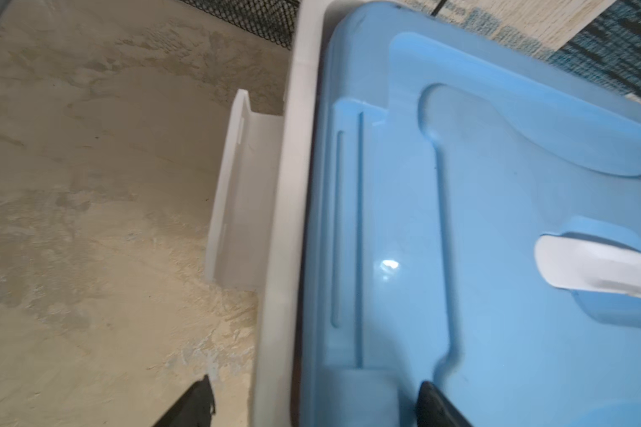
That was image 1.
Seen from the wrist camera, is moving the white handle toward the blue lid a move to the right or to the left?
left
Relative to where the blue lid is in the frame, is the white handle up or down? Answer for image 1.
down
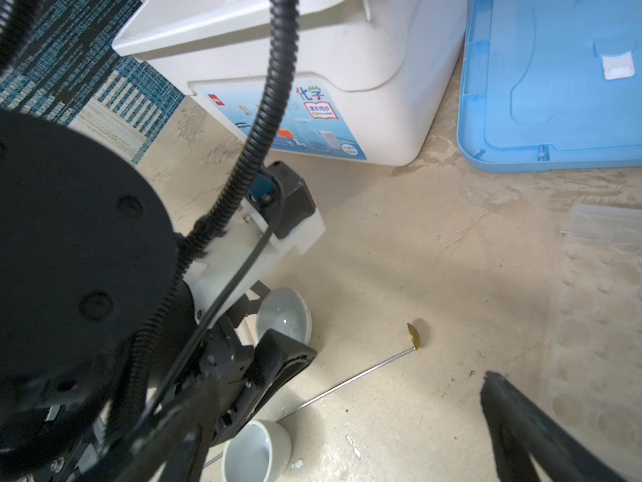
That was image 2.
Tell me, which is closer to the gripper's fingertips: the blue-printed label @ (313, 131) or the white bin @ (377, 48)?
the white bin
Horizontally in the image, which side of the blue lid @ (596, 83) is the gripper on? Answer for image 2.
left
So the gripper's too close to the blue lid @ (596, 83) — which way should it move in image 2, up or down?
down
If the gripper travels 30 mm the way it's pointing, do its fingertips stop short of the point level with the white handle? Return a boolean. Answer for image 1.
true
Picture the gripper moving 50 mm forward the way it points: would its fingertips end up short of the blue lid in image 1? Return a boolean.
true
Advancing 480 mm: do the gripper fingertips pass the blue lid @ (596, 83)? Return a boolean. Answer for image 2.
true
